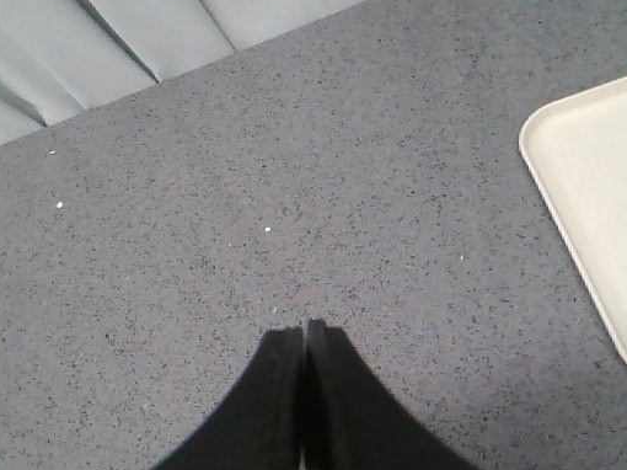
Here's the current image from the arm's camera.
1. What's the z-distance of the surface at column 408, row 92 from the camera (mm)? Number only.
517
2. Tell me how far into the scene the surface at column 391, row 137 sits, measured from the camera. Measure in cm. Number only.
50.0
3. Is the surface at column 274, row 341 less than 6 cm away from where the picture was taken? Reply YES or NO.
NO
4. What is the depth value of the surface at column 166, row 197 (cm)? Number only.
54.8
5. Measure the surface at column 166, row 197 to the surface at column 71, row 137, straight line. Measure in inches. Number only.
6.4
